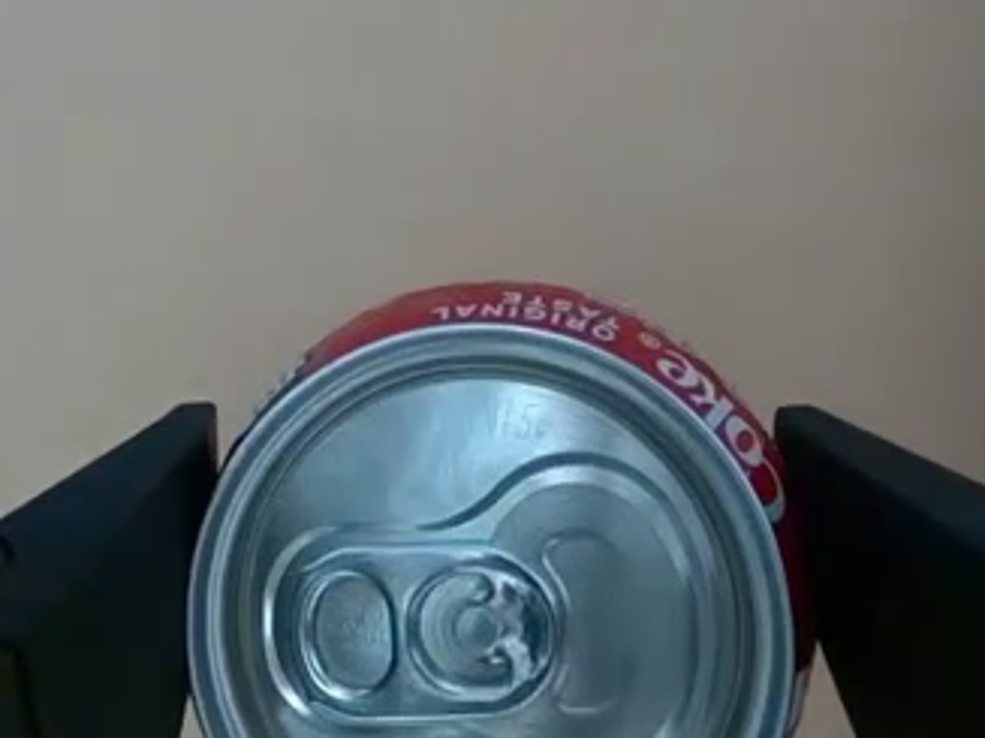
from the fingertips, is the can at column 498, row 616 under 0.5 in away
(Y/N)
N.
